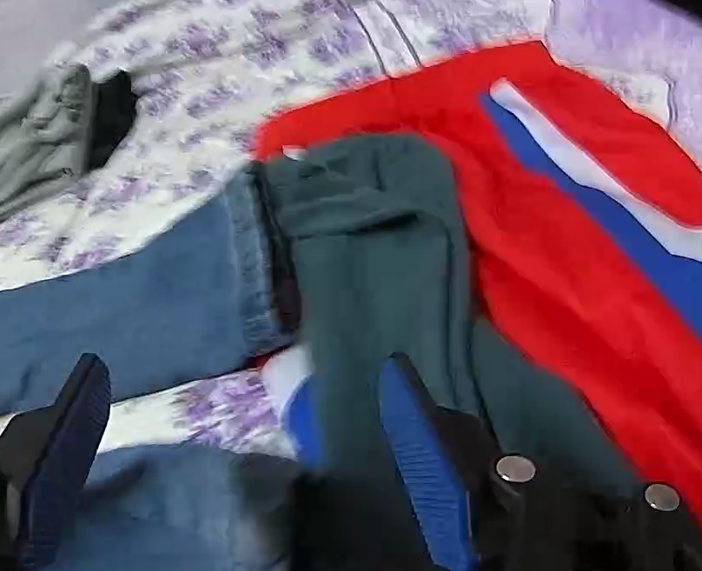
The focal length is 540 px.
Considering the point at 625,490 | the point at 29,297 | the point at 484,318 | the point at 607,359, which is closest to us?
the point at 625,490

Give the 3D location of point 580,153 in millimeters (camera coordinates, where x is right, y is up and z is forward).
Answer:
(125, 66, 264)

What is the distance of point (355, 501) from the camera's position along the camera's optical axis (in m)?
0.179

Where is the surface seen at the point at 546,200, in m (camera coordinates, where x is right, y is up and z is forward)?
(0.098, 0.039, 0.253)

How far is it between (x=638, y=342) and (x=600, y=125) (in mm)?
138

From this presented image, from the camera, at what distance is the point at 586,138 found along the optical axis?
268 mm

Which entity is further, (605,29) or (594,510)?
(605,29)

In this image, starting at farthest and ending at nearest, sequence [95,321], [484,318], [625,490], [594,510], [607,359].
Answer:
[95,321] → [484,318] → [607,359] → [625,490] → [594,510]

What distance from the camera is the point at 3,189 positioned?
543mm

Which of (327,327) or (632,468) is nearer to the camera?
(632,468)

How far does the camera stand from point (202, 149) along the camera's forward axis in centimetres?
47.8

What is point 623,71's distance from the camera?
0.330 m

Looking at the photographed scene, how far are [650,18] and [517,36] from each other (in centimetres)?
13.0

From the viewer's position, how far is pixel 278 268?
0.893 ft

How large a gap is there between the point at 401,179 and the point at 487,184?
0.050 metres

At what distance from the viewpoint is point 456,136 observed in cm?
32.0

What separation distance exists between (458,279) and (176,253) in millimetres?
173

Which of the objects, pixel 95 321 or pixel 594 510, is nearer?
pixel 594 510

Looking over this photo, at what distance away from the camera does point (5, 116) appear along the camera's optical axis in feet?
1.810

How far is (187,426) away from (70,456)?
174 mm

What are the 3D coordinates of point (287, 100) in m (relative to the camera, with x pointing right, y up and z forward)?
(-0.058, 0.177, 0.494)

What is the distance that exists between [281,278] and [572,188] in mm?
154

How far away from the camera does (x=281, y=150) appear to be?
1.229 feet
